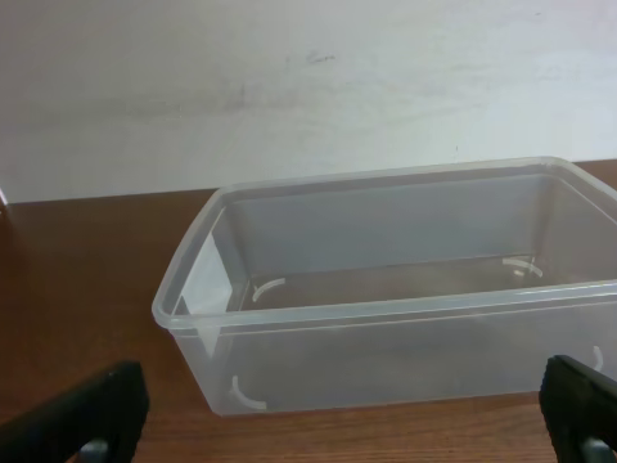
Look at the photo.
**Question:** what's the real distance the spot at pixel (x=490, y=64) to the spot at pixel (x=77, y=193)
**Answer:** roughly 654 mm

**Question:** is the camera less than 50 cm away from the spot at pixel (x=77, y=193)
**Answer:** no

